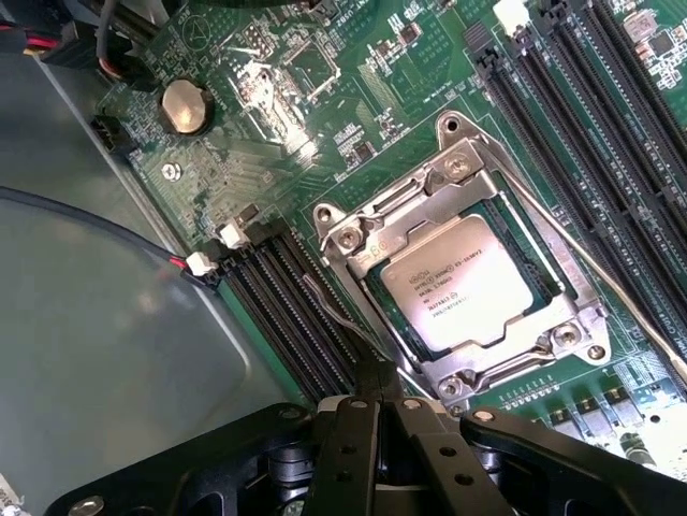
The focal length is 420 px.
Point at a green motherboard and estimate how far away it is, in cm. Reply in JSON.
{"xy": [330, 94], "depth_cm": 15.3}
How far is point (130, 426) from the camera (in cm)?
12.9
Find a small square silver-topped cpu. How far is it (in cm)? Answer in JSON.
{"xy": [456, 285], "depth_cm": 15.0}
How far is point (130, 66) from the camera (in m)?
0.16
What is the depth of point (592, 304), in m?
0.14
